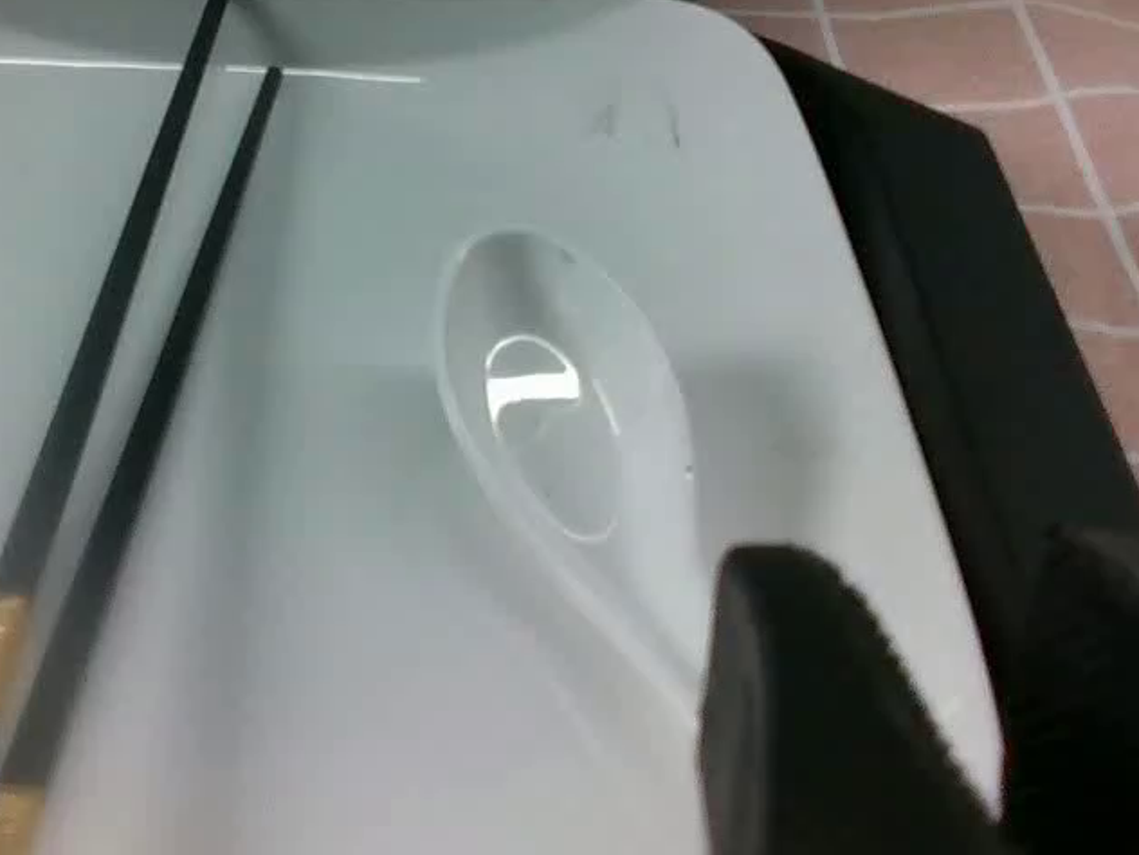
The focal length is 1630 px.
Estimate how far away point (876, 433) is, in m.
0.264
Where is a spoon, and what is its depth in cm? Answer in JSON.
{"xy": [564, 401], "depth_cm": 28.3}
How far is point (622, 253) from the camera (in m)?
0.311
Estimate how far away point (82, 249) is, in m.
0.322
